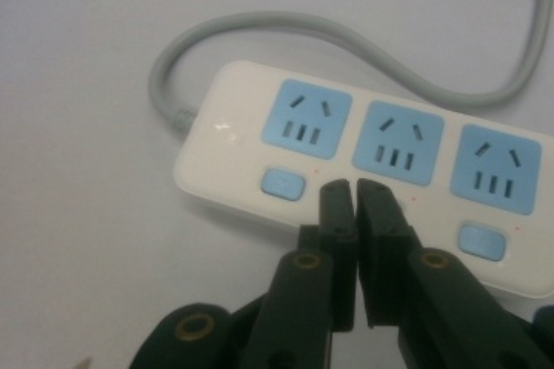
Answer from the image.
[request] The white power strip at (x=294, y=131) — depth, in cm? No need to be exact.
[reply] 15
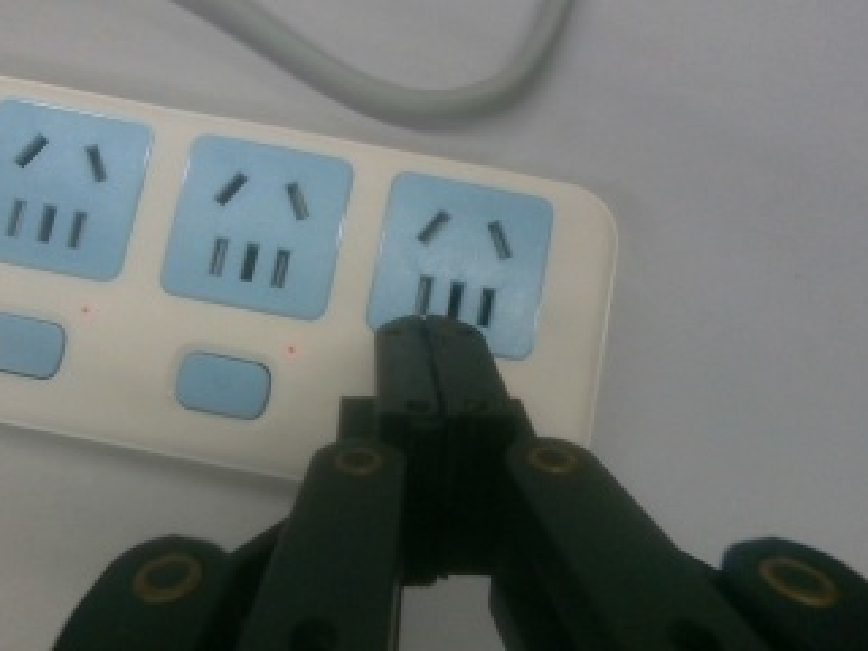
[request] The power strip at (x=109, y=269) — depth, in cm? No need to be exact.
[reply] 12
